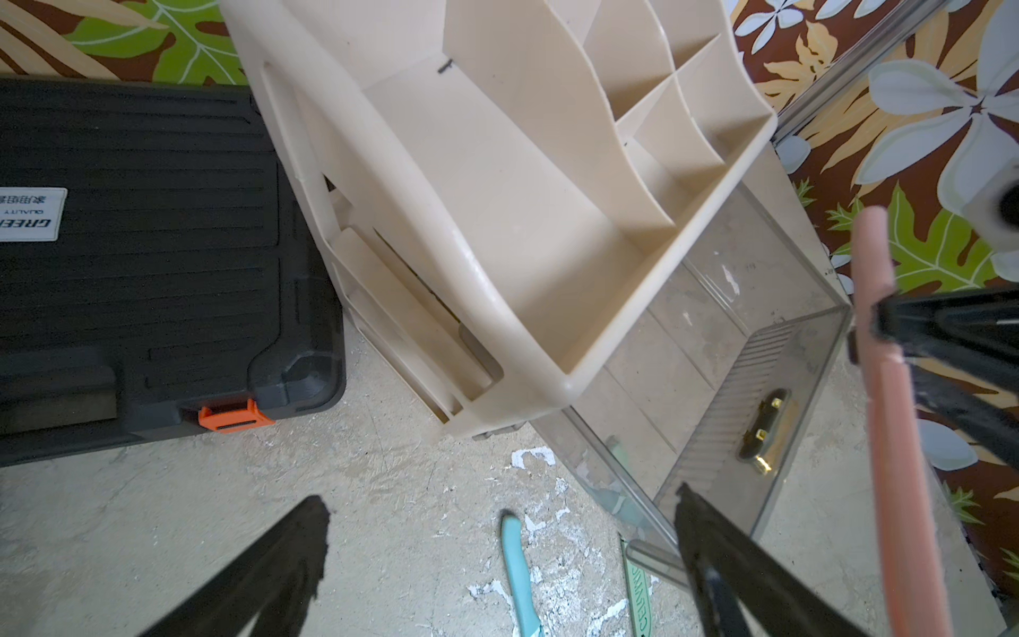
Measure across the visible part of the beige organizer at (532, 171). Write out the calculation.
Real size: about 24.1 cm
Edges: (315, 236), (736, 57)
Size in pixels = sqrt((736 - 315)^2 + (236 - 57)^2) = 457 px
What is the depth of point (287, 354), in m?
0.255
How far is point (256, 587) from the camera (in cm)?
6.9
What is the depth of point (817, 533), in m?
0.408
